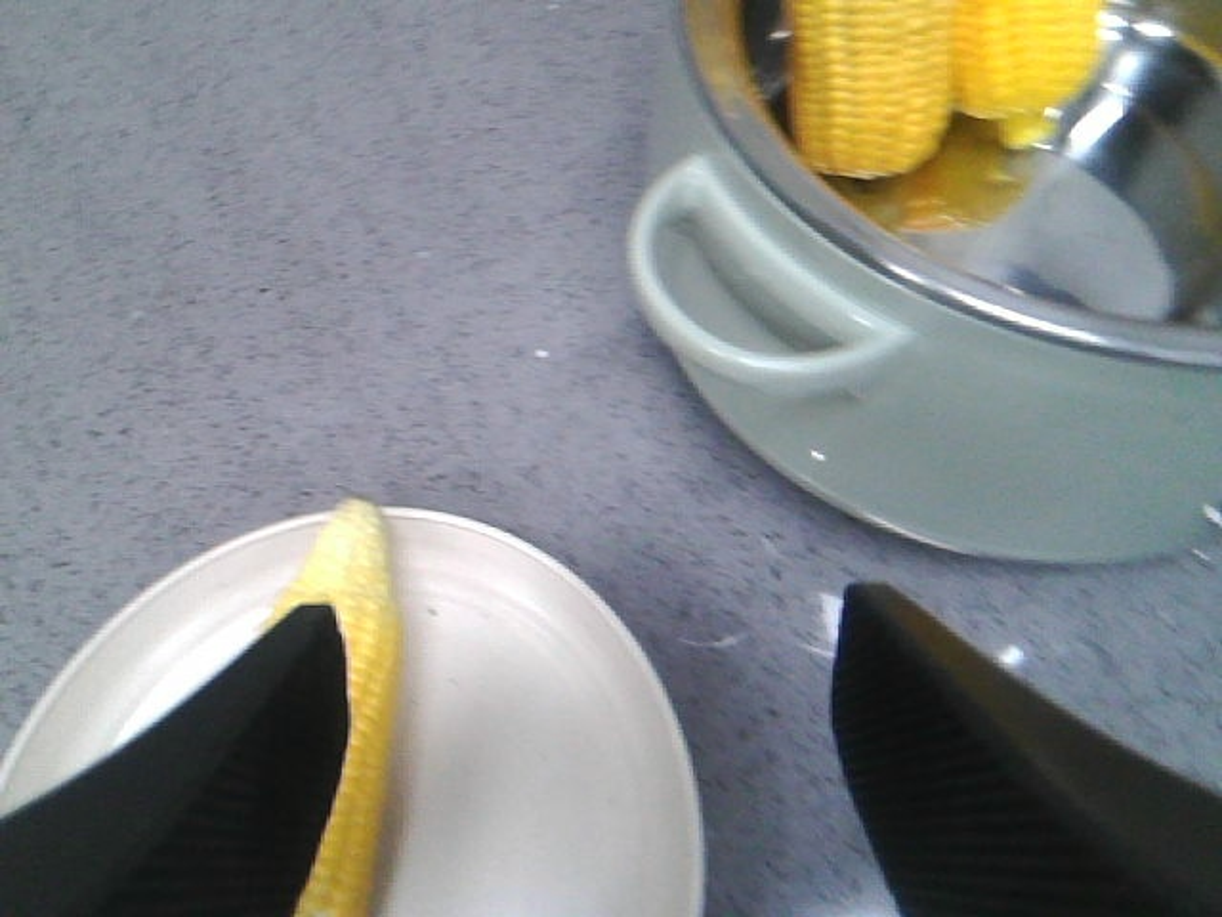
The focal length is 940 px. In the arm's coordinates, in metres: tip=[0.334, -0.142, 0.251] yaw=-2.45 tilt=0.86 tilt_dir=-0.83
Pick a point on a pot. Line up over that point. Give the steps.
Pot: pixel (986, 377)
Spot straight below the gripper: (607, 796)
Offset right in the image ≈ 0.085 m
Offset up in the image ≈ 0.075 m
Image right, in the arm's axes = (cos(yaw), sin(yaw)) = (cos(-2.45), sin(-2.45)) = (-0.770, -0.638)
Image up, in the arm's axes = (-sin(yaw), cos(yaw)) = (0.638, -0.770)
Move = offset right · image right + offset up · image up = 0.085 · (-0.770, -0.638) + 0.075 · (0.638, -0.770) = (-0.018, -0.112) m
Target = tip + move = (0.334, -0.142) + (-0.018, -0.112) = (0.316, -0.254) m
Distance to move = √((-0.018)² + (-0.112)²) = 0.113 m
Lined up before moving (within 0.02 m)? 0.113 ≥ 0.02, so no
